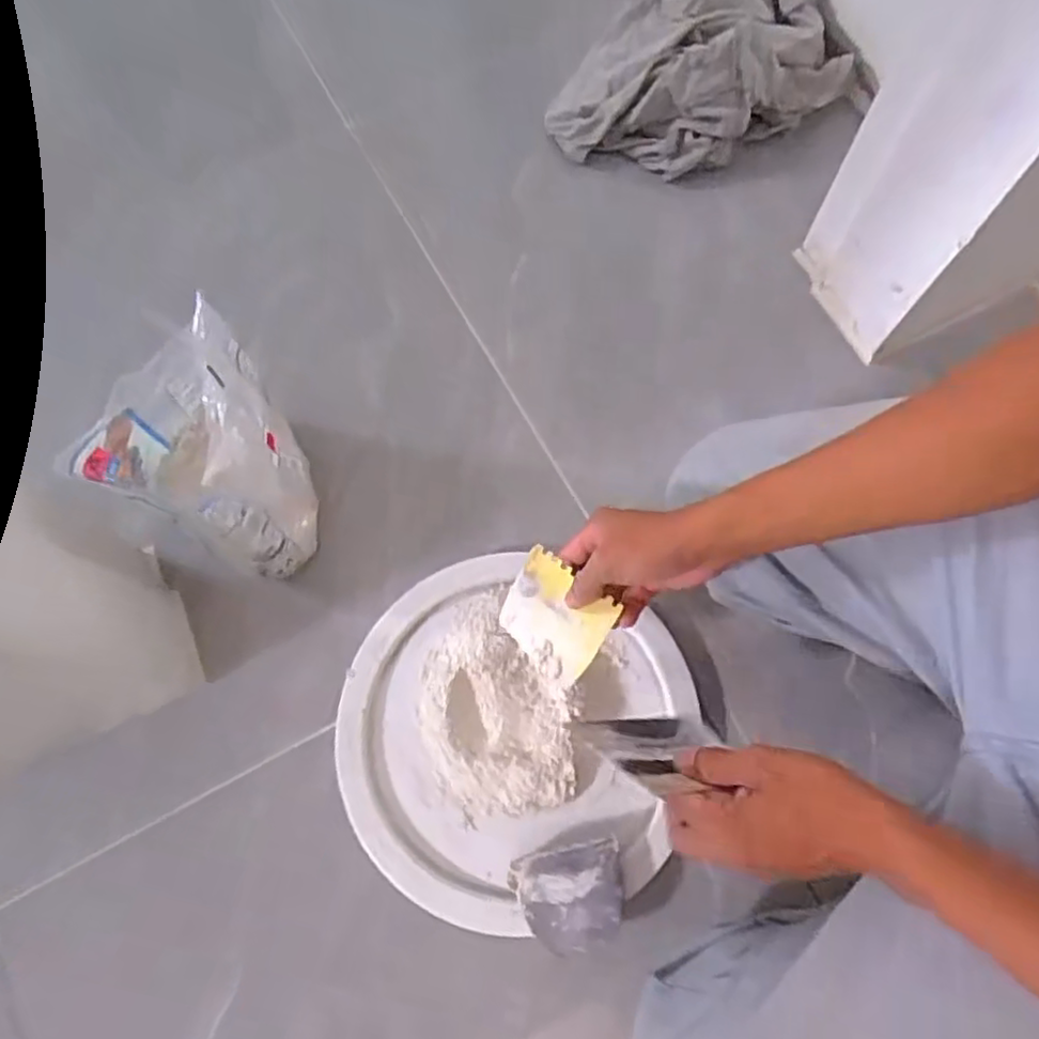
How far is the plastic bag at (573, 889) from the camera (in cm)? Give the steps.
Edge pixels: (565, 844), (565, 954)
Physical size ≈ 8.4 cm
Apparent size = 954 - 844 = 110 px
Focal length ≈ 720 px
Distance from the camera = focal length × physical size / apparent size = 720 × 8.4 / 110 = 55.0 cm
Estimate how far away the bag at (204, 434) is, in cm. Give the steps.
Edge pixels: (122, 376), (315, 554)
Physical size ≈ 21.4 cm
Apparent size = √((315 - 122)² + (554 - 376)²) = 263 px
Distance from the camera = focal length × physical size / apparent size = 720 × 21.4 / 263 = 58.6 cm
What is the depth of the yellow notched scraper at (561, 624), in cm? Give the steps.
Edge pixels: (511, 584), (600, 650)
Physical size ≈ 8.5 cm
Apparent size = √((600 - 511)² + (650 - 584)²) = 111 px
Distance from the camera = focal length × physical size / apparent size = 720 × 8.5 / 111 = 55.1 cm
